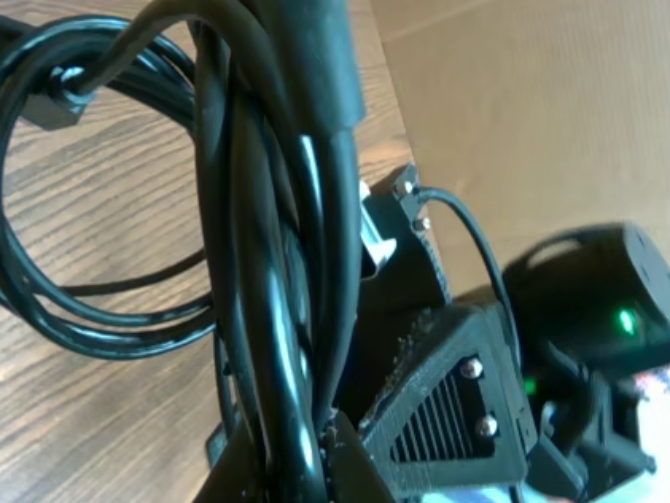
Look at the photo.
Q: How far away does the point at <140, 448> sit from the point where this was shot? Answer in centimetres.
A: 36.5 cm.
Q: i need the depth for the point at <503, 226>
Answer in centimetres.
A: 93.0 cm.
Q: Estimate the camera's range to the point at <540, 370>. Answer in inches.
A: 10.0 in.
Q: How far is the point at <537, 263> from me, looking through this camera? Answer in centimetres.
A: 26.8 cm.
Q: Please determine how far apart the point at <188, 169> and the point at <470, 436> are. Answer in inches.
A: 13.7 in.
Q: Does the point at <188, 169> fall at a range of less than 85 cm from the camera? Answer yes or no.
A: Yes.
